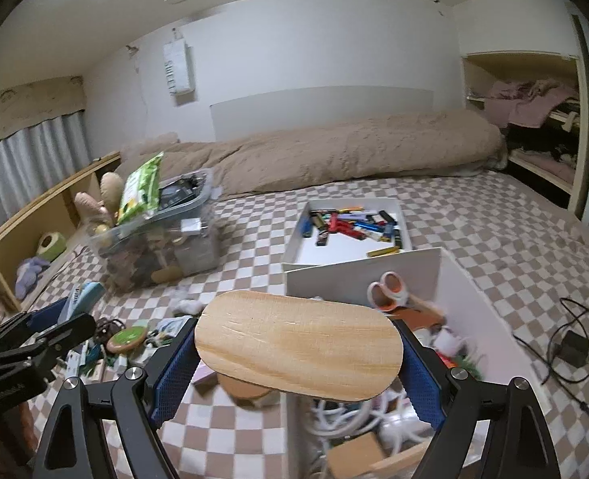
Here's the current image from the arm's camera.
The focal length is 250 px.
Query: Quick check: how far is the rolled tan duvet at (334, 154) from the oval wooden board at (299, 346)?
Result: 900 mm
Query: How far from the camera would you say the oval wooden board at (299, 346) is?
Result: 89 mm
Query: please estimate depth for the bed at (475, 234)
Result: 540 mm
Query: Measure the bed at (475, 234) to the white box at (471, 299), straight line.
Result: 366 mm
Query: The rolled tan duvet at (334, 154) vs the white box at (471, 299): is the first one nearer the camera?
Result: no
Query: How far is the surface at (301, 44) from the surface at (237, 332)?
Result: 1294 mm
